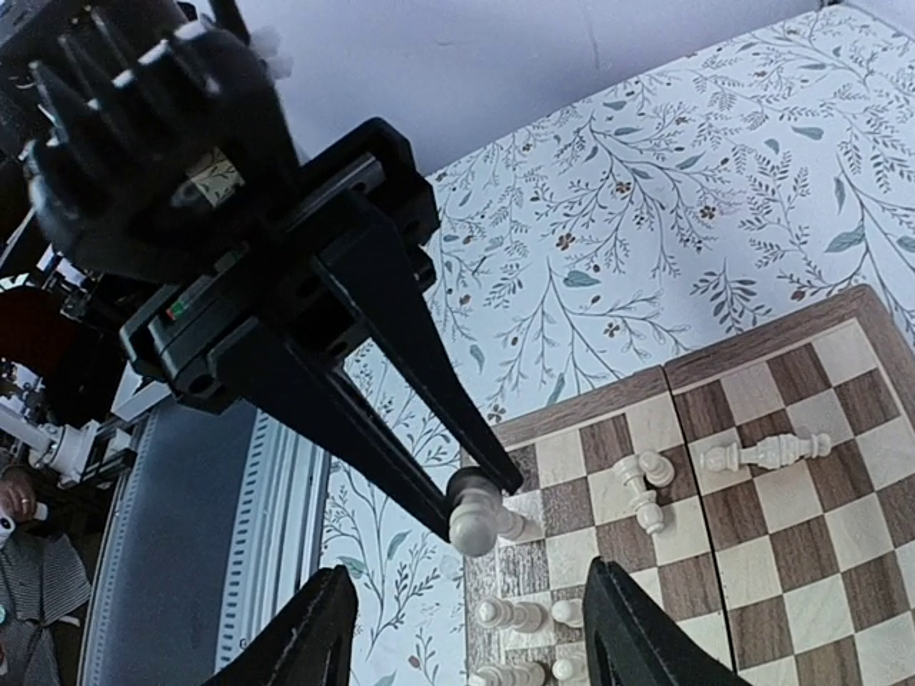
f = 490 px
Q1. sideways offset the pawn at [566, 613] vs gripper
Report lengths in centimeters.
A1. From here, 5.0 cm right.

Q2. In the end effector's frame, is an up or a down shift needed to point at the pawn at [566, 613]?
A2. Shift down.

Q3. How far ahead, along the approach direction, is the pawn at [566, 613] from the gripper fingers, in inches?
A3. It's 2.6 in.

